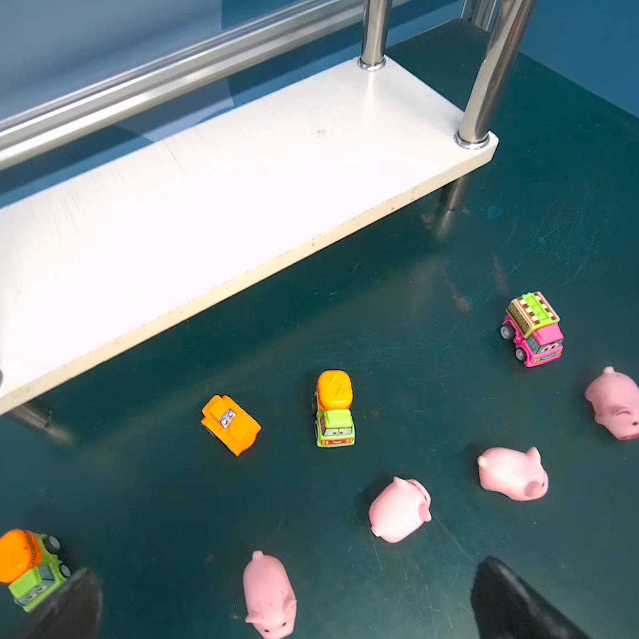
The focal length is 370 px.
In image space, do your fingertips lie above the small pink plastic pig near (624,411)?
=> nope
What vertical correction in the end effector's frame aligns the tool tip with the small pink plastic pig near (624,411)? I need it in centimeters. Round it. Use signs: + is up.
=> -6
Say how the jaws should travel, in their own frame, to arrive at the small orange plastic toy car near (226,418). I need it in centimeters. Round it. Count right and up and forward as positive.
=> [-4, -7, 18]
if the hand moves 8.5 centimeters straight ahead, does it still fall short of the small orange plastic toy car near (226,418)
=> yep
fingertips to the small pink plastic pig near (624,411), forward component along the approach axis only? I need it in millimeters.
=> 161
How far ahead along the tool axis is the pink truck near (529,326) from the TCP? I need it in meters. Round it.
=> 0.22
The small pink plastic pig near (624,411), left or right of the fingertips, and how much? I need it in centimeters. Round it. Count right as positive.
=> 25
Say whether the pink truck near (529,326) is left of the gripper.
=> nope
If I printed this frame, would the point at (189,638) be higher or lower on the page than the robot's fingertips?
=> lower
